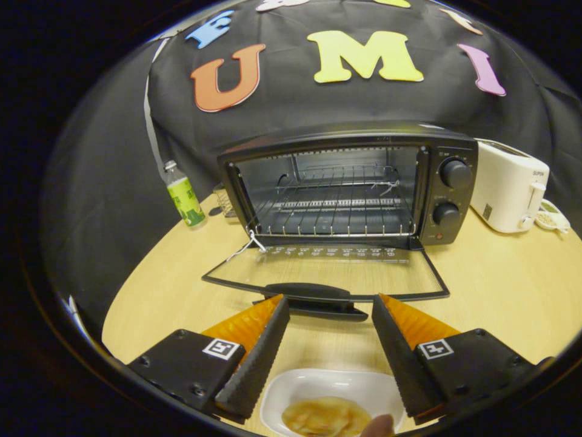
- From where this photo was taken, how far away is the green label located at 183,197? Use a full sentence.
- From where the picture was taken, the green label located at 183,197 is about 0.438 metres away.
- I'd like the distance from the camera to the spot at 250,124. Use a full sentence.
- From the lens, the spot at 250,124 is about 0.569 metres away.
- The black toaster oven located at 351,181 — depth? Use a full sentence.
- The z-distance from the camera to the black toaster oven located at 351,181 is 0.423 metres.
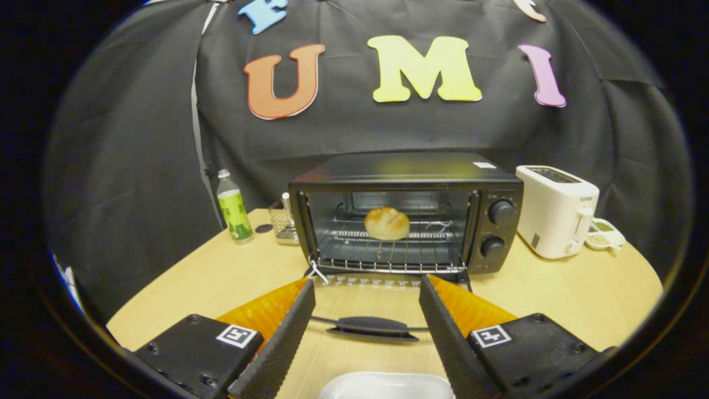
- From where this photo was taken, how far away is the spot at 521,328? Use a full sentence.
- From where the picture was taken, the spot at 521,328 is about 0.055 metres away.
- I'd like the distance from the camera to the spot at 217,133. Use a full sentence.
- From the lens, the spot at 217,133 is about 0.712 metres away.
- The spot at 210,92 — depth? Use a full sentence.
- The z-distance from the camera to the spot at 210,92 is 0.657 metres.
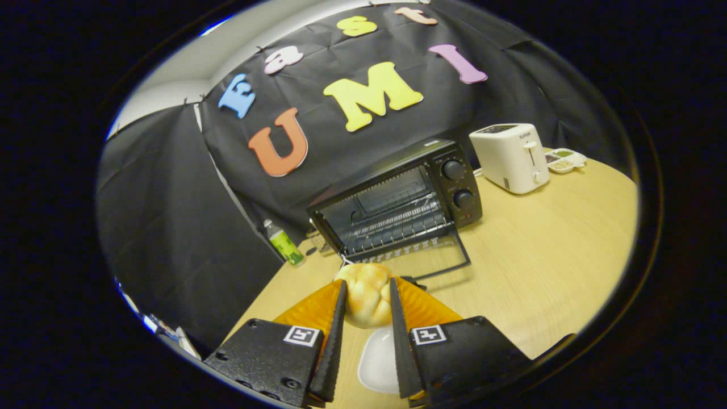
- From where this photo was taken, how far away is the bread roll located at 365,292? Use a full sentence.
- From where the picture was taken, the bread roll located at 365,292 is about 0.124 metres away.
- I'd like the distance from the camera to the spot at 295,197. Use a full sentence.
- From the lens, the spot at 295,197 is about 0.799 metres away.
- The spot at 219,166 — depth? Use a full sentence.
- The z-distance from the camera to the spot at 219,166 is 0.776 metres.
